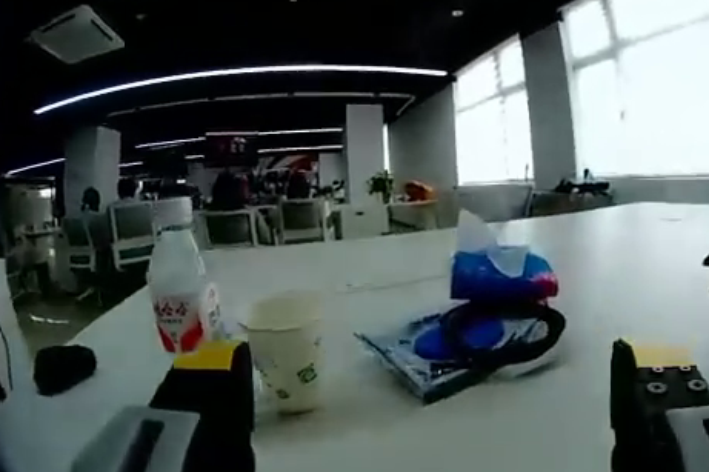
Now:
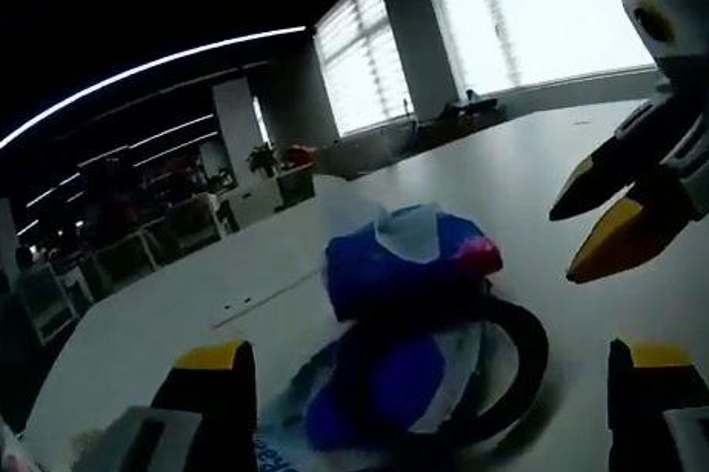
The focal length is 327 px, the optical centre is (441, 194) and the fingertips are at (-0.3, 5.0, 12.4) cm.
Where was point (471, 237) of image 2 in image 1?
[544, 271]
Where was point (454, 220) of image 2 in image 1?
[536, 258]
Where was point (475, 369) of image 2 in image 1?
[522, 334]
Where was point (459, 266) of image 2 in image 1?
[531, 285]
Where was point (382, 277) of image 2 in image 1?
[484, 279]
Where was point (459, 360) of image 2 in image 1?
[513, 331]
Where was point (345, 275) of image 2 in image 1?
[463, 273]
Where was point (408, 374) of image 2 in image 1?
[483, 331]
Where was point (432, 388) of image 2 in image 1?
[495, 340]
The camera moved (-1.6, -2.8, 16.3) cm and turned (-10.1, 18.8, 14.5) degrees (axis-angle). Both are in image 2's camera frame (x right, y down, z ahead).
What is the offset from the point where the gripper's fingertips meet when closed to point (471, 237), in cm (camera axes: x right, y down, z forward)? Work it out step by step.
In image 1: (544, 271)
Lens distortion: too large to triangulate
Estimated depth ≈ 25.7 cm
Right of the camera = (x − centre x) × depth / focal length = (471 − 441) × 25.7 / 327 = 2.4 cm
Down from the camera = (y − centre y) × depth / focal length = (237 − 194) × 25.7 / 327 = 3.4 cm
Offset = (right, down, depth) − fingertips = (2.4, 3.4, 25.7) − (-0.3, 5.0, 12.4) = (2.7, -1.6, 13.3) cm
Between the fingers? no
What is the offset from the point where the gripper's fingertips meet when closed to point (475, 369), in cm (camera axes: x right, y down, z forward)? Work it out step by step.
In image 1: (522, 334)
Lens distortion: large, but it has little effect on this depth
Without the rotation = (522, 334) rotated by (10.1, -18.8, -14.5) degrees = (435, 257)
Disparity in y = 257 − 369 = -112 px
Pixels from centre = 257 − 194 = 63 px
Depth = (focal length × move down − pixels from centre × move ahead) / disparity = (327 × (-2.8) − 63 × 16.3) / (-112) = (-915.6 − 1026.9) / (-112) = -1942.5 / (-112) = 17.3 cm
Right of the camera ≈ 2.0 cm
Down from the camera ≈ 10.3 cm
Offset = (right, down, depth) − fingertips = (2.0, 10.3, 17.3) − (-0.3, 5.0, 12.4) = (2.3, 5.3, 4.9) cm
Between the fingers? no
